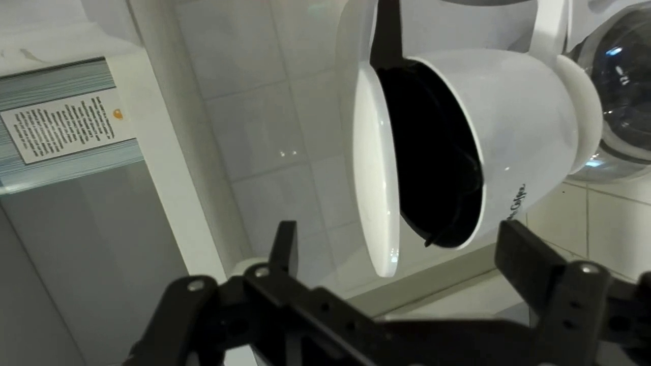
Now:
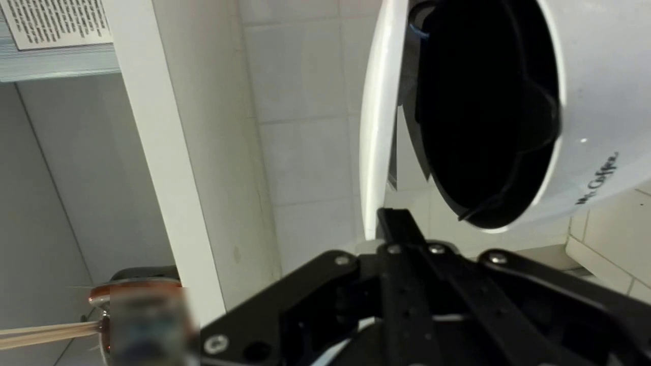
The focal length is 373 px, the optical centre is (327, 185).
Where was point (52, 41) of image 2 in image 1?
[56, 152]
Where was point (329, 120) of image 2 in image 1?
[293, 168]
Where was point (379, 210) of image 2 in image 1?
moved
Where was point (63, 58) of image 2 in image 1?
[67, 164]
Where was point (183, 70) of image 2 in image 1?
[192, 163]
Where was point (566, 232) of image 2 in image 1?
hidden
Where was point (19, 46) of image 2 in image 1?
[26, 160]
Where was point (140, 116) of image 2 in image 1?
[169, 207]
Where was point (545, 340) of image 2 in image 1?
on the gripper
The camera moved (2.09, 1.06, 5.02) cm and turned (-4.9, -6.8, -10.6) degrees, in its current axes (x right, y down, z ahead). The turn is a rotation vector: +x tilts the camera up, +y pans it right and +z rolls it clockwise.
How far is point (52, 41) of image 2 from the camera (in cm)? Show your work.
Same point in image 1: (56, 152)
Lens distortion: small
Without the rotation = (56, 152) rotated by (4.9, 6.8, 10.6) degrees = (127, 80)
Shift in x = 127 − 52 = 75 px
Pixels from centre = 127 − 327 = -200 px
Depth = (focal length × move right − pixels from centre × move ahead) ÷ shift = (373 × 2.09 − (-200) × 5.02) ÷ 75 = (779.57 − (-1004)) ÷ 75 = 1783.57 ÷ 75 = 23.8 cm
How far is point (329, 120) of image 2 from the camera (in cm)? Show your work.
Same point in image 1: (293, 168)
Lens distortion: small
Without the rotation = (293, 168) rotated by (4.9, 6.8, 10.6) degrees = (344, 134)
Shift in x = 344 − 329 = 15 px
Pixels from centre = 344 − 327 = 17 px
Depth = (focal length × move right − pixels from centre × move ahead) ÷ shift = (373 × 2.09 − 17 × 5.02) ÷ 15 = (779.57 − 85.34) ÷ 15 = 694.23 ÷ 15 = 46.3 cm
